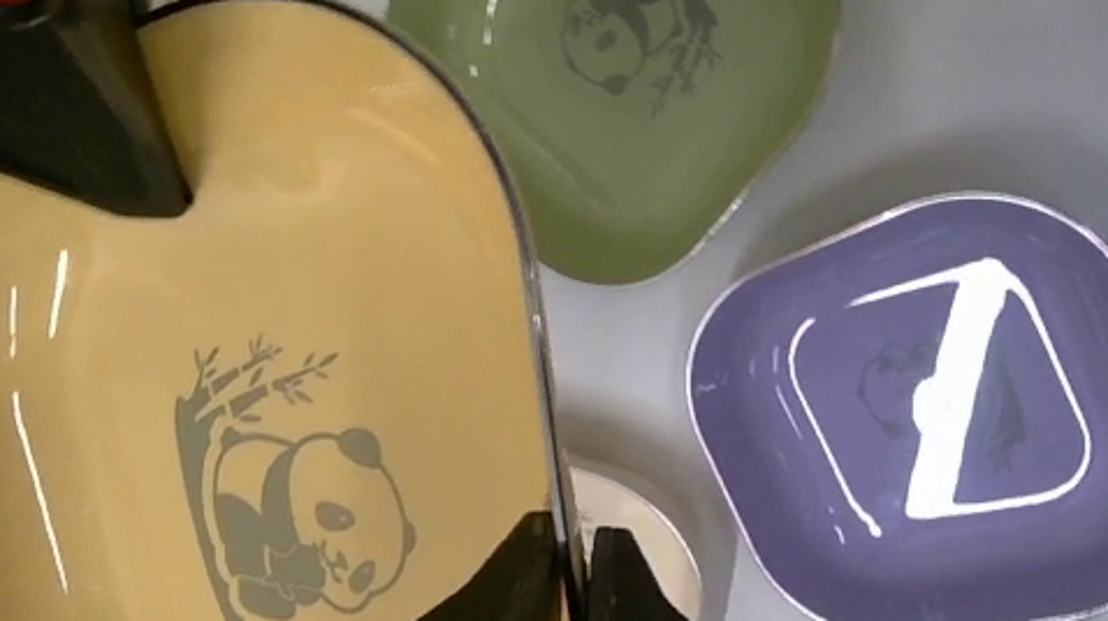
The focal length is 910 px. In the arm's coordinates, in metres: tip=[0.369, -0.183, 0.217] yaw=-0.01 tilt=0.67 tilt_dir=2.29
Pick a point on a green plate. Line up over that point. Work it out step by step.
Green plate: pixel (636, 24)
Going straight down, the gripper lands at: (869, 283)
Offset right in the picture ≈ -0.087 m
Offset up in the picture ≈ 0.082 m
Picture right, in the arm's axes = (cos(yaw), sin(yaw)) = (cos(-0.01), sin(-0.01)) = (1.000, -0.010)
Picture up, in the arm's axes = (-sin(yaw), cos(yaw)) = (0.010, 1.000)
Move = offset right × picture right + offset up × picture up = -0.087 × (1.000, -0.010) + 0.082 × (0.010, 1.000) = (-0.086, 0.083) m
Goal = tip + move = (0.369, -0.183) + (-0.086, 0.083) = (0.283, -0.100) m
Distance to move = √((-0.086)² + 0.083²) = 0.120 m
Lined up before the move (within 0.02 m)? 0.120 ≥ 0.02, so no
